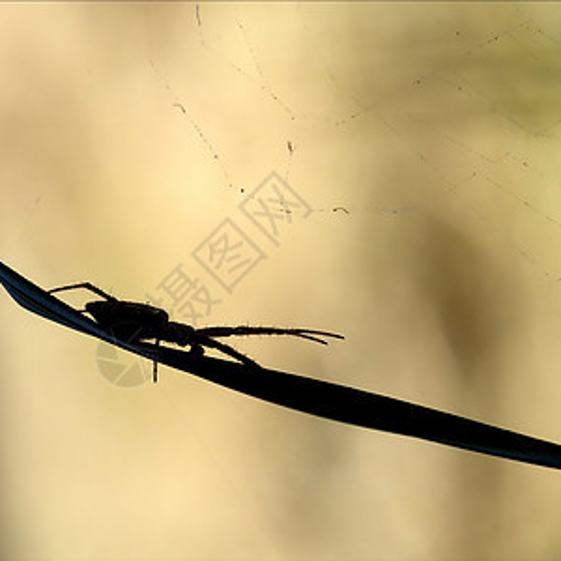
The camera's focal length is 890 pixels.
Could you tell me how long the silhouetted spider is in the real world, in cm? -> Around 2.9 cm
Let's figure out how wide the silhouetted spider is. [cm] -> Around 0.7 cm
